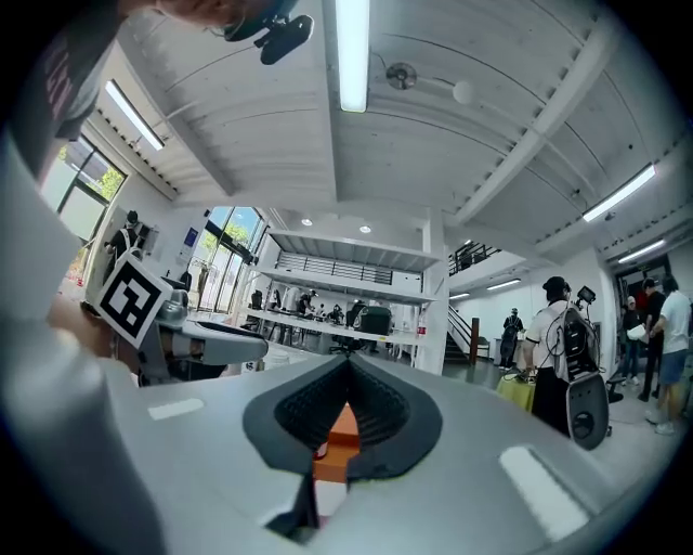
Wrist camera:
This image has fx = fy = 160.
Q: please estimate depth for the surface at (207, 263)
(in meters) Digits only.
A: 4.189
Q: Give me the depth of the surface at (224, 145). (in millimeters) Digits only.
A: 1512
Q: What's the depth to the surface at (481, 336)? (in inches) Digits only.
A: 158.4
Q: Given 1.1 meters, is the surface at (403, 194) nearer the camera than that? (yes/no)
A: No
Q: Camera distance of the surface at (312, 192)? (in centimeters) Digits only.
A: 231.2
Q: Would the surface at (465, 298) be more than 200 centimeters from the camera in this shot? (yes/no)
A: Yes
